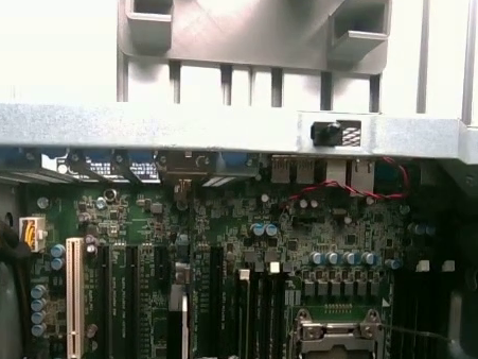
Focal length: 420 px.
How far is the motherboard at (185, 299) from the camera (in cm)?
31.6
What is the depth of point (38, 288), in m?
0.30
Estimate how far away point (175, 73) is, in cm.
31.8
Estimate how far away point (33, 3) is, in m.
0.30
